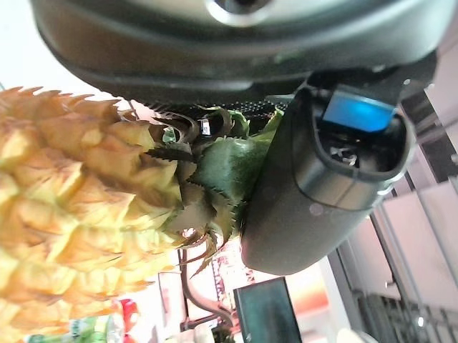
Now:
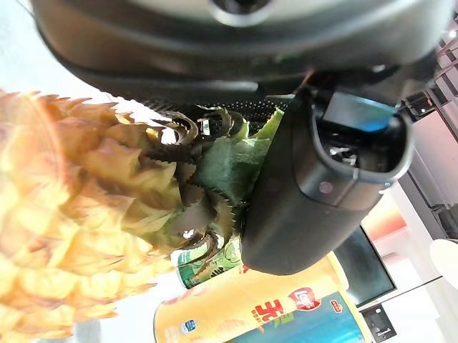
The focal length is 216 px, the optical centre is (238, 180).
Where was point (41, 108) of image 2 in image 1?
moved
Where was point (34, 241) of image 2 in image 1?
moved
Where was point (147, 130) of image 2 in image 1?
moved
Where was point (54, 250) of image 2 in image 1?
moved
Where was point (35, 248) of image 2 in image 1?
moved
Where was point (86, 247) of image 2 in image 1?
moved
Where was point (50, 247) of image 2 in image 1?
moved
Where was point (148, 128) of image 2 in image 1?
moved
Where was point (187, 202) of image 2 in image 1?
moved
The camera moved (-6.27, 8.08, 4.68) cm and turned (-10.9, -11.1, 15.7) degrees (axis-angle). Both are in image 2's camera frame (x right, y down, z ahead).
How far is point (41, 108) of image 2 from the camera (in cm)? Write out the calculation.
Same point in image 1: it moved, so can't triangulate
Depth: about 7.2 cm
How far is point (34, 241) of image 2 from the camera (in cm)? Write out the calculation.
Same point in image 1: it moved, so can't triangulate
Depth: about 6.6 cm
